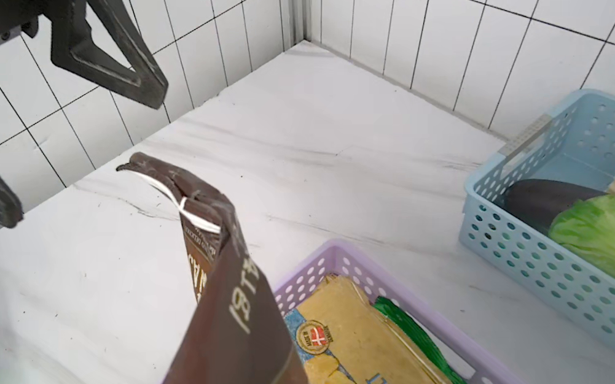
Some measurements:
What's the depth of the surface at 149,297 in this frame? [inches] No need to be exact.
It's roughly 19 inches from the lens.
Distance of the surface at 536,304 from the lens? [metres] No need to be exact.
It's about 0.48 metres away.
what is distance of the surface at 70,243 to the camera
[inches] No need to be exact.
That's 22 inches.
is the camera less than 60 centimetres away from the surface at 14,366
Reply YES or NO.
YES.
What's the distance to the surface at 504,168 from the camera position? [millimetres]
The surface at 504,168 sits about 516 millimetres away.
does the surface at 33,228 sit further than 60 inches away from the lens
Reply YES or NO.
NO.
